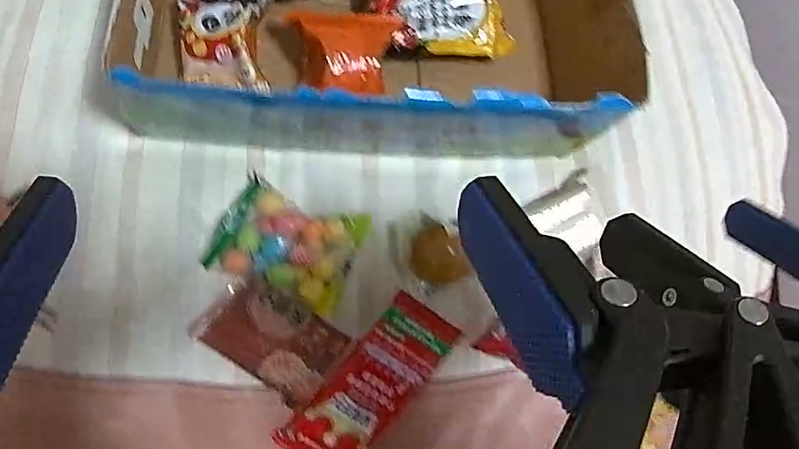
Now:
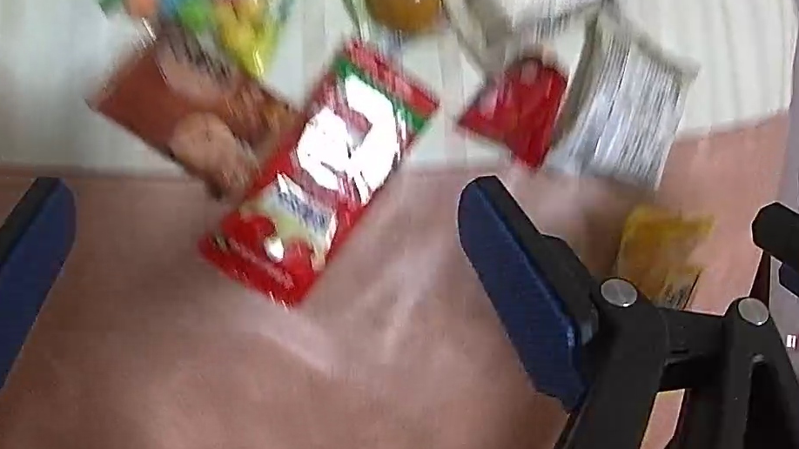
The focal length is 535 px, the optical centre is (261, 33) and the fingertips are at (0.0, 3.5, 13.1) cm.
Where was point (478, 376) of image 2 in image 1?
out of view
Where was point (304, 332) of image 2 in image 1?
out of view
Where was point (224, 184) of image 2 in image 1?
[296, 396]
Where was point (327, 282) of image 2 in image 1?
out of view
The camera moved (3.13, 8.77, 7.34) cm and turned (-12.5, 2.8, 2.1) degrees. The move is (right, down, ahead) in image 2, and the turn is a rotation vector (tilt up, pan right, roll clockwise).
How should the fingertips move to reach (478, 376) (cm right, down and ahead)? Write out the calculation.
Same point in image 1: out of view, so can't triangulate
Depth by eye ≈ 22.4 cm
Right of the camera ≈ 11.5 cm
Down from the camera ≈ 18.2 cm
Offset = (right, down, depth) - fingertips = (11.5, 18.2, 22.4) - (0.0, 3.5, 13.1) = (11.5, 14.7, 9.3) cm
Between the fingers? no
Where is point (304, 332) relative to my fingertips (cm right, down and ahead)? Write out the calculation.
Same point in image 1: out of view, so can't triangulate
Depth by eye ≈ 23.0 cm
Right of the camera ≈ 2.1 cm
Down from the camera ≈ 14.5 cm
Offset = (right, down, depth) - fingertips = (2.1, 14.5, 23.0) - (0.0, 3.5, 13.1) = (2.1, 11.0, 9.9) cm
Between the fingers? no
